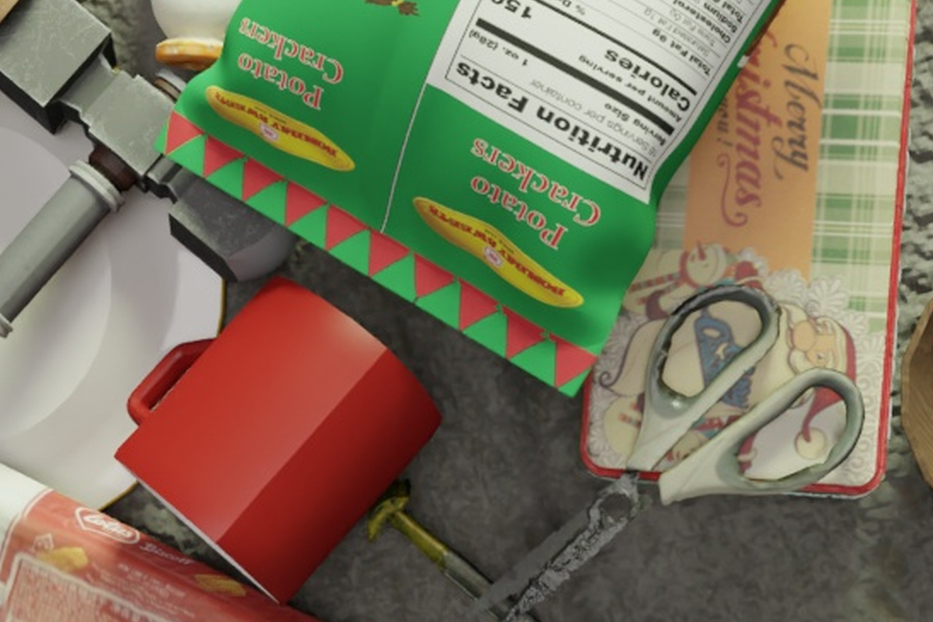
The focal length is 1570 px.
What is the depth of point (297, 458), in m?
0.583
